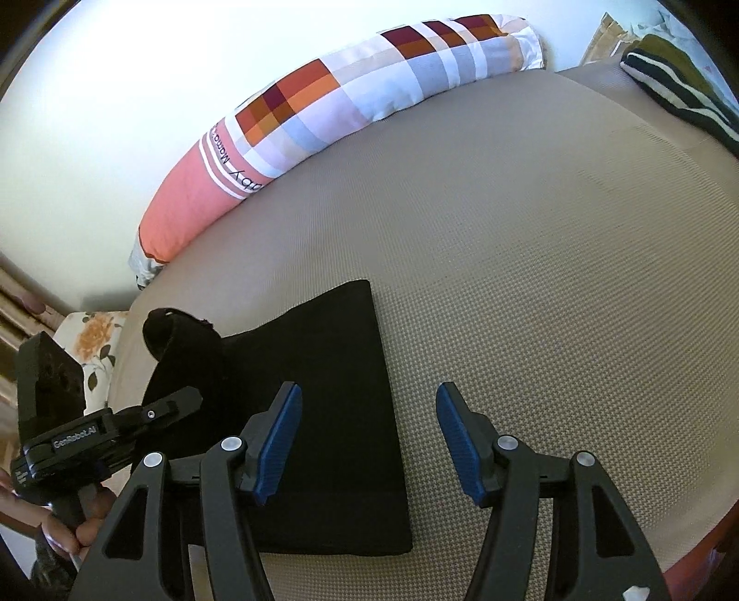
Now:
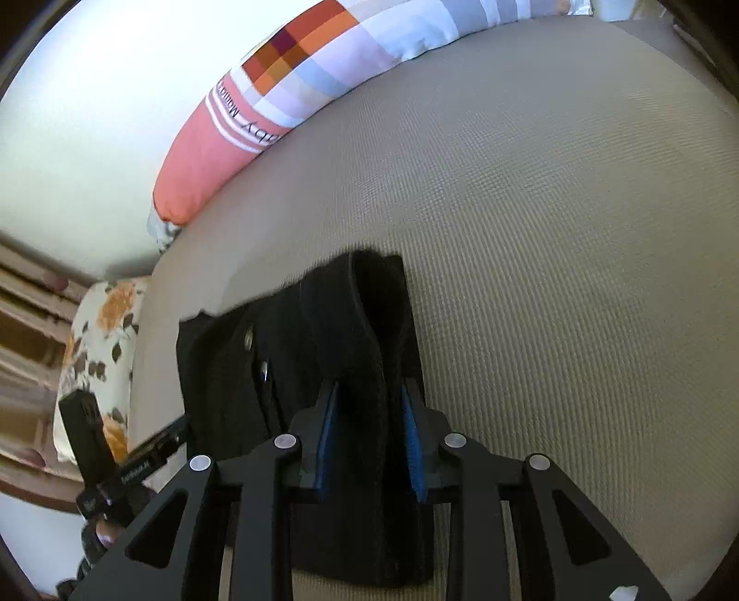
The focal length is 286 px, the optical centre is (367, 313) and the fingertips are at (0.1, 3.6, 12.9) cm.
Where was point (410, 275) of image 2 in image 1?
[376, 297]
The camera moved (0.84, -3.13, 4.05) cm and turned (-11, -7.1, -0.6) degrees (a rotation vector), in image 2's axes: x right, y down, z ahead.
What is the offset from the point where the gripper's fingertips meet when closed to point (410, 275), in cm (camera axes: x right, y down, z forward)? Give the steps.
In image 1: (376, 297)
Lens distortion: small
Corrected for the turn = (376, 297) rotated by (11, 7.1, 0.6) degrees = (413, 240)
Parallax in y = 240 − 275 = -35 px
Pixels from centre = 240 − 313 = -73 px
Depth = (focal length × move down − pixels from centre × move ahead) / parallax = (286 × (-3.13) − (-73) × 4.05) / (-35) = (-895.18 − (-295.65)) / (-35) = -599.53 / (-35) = 17.1 cm
Right of the camera = (x − centre x) × depth / focal length = (410 − 367) × 17.1 / 286 = 2.6 cm
Down from the camera = (y − centre y) × depth / focal length = (275 − 313) × 17.1 / 286 = -2.3 cm
Offset = (right, down, depth) − fingertips = (2.6, -2.3, 17.1) − (0.1, 3.6, 12.9) = (2.5, -5.9, 4.2) cm
Would closing now pinch that exact spot? no
